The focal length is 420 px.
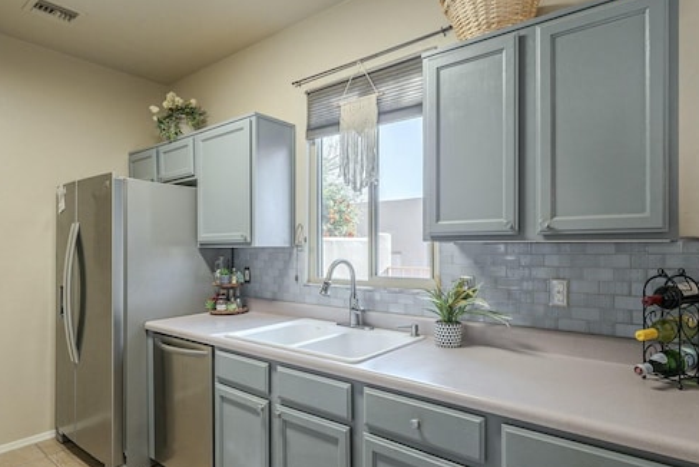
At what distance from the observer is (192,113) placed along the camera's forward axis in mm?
3306

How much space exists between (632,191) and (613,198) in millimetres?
56

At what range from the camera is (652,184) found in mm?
1257

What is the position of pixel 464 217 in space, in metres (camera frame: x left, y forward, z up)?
(-0.47, 1.67, 0.06)

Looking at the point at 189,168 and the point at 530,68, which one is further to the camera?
the point at 189,168

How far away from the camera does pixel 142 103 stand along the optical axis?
12.2 feet

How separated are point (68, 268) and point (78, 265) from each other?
0.12m

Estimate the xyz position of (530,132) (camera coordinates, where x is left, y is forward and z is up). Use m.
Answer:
(-0.67, 1.51, 0.37)

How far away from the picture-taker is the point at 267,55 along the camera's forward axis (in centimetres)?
305

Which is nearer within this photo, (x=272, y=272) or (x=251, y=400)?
(x=251, y=400)

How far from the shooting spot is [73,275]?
282 centimetres

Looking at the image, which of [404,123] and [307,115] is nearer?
[404,123]

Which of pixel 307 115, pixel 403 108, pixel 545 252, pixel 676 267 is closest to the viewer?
pixel 676 267

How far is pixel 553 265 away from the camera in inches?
68.1

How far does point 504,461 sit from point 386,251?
1408 millimetres

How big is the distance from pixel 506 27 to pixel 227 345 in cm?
184

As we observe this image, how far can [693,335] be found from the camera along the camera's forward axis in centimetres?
127

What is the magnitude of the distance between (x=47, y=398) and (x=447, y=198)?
3206 millimetres

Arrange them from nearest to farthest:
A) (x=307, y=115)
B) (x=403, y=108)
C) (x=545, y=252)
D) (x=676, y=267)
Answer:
(x=676, y=267) < (x=545, y=252) < (x=403, y=108) < (x=307, y=115)

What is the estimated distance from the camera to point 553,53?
4.78ft

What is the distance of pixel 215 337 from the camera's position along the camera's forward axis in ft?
7.00

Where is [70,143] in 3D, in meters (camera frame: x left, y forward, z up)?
(2.08, 3.32, 0.67)

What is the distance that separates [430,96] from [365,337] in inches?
48.2
